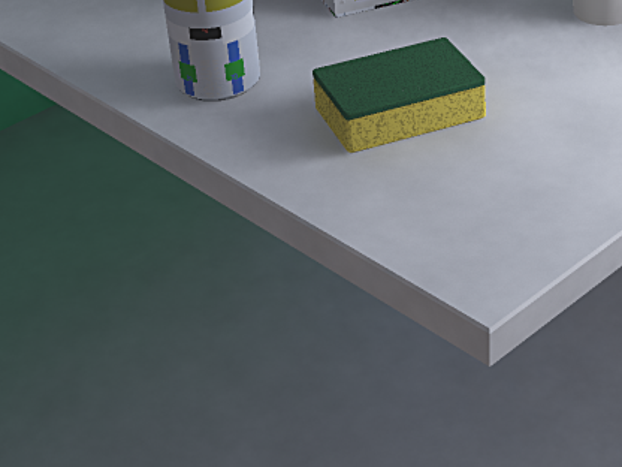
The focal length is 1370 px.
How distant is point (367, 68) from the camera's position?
3.270 ft

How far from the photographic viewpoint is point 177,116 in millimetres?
1028

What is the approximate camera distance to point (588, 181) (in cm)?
92.1

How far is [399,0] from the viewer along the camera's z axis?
114.5 centimetres

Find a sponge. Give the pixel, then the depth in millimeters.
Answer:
[399, 95], 963 millimeters

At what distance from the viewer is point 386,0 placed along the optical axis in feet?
3.742

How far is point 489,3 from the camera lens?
3.725 ft
